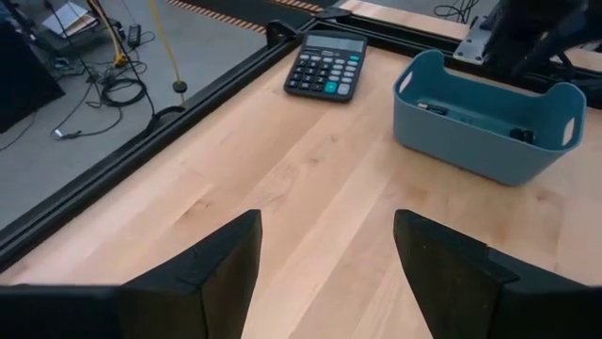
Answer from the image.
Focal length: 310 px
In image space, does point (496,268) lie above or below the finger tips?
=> Below.
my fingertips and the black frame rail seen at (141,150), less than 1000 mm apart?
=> Yes.
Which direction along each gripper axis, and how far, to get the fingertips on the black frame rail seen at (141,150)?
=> Left: 239 mm, then down: 60 mm, then forward: 313 mm.
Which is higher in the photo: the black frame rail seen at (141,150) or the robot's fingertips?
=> The black frame rail seen at (141,150).
